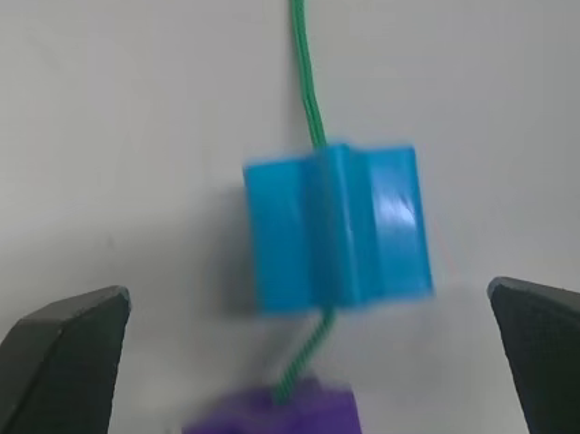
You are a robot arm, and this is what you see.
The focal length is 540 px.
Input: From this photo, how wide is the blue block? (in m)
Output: 0.030
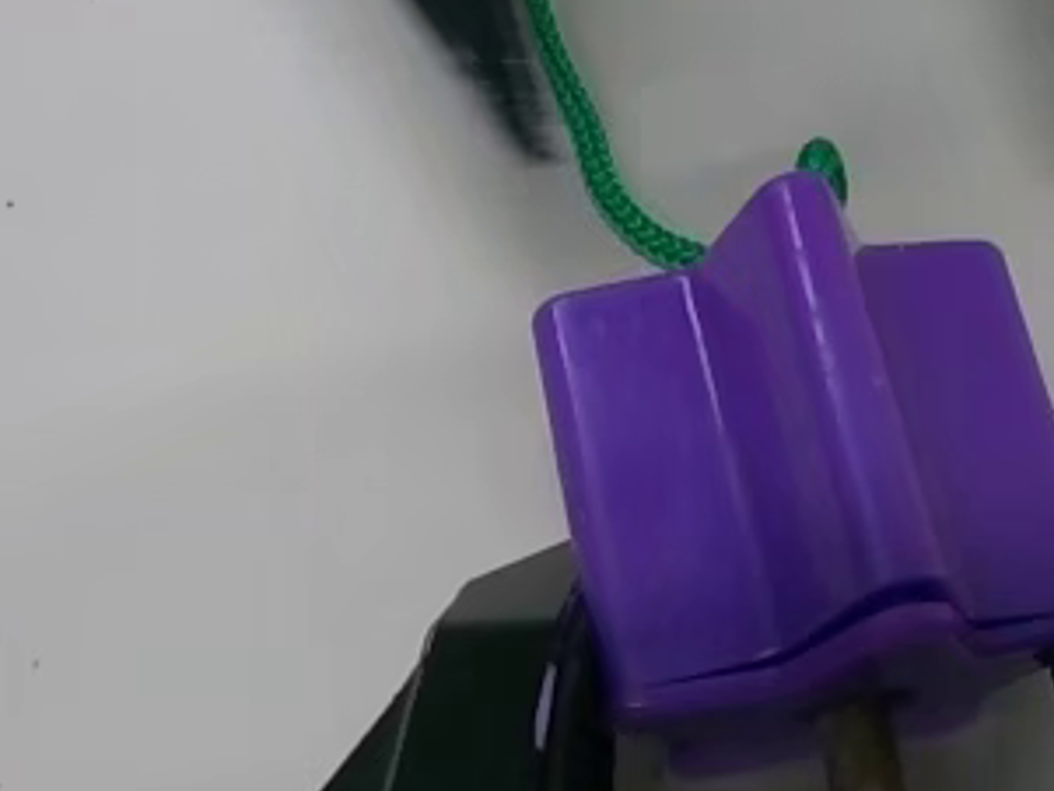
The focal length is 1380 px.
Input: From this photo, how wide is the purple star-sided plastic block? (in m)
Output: 0.030
